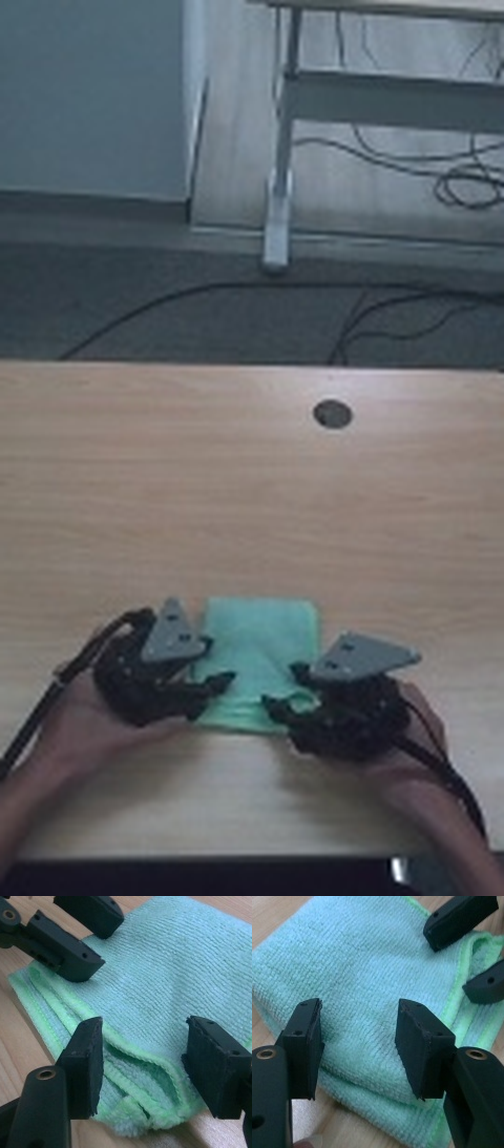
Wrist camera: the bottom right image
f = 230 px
Identify the one closer to the camera: the folded green cloth located at x=369, y=975 or the spot at x=430, y=937.
A) the folded green cloth located at x=369, y=975 B) the spot at x=430, y=937
A)
I need to know if the spot at x=466, y=1128 is closer than 5.2 inches to the camera.
A) No B) Yes
B)
How far back from the lens is the spot at x=433, y=991?
A) 4.7 inches B) 10.2 inches
A)
Camera distance of the spot at x=336, y=1001?
A) 2.0 inches B) 4.0 inches C) 1.0 inches
B)
What is the depth value of the spot at x=462, y=971?
A) 1.1 inches B) 2.3 inches C) 5.0 inches D) 0.5 inches
C)
Judge whether the spot at x=444, y=996 lies more than 2 inches away from the camera.
A) No B) Yes
B)
the camera and the spot at x=401, y=1120 less than 8.1 inches apart?
A) Yes B) No
A)
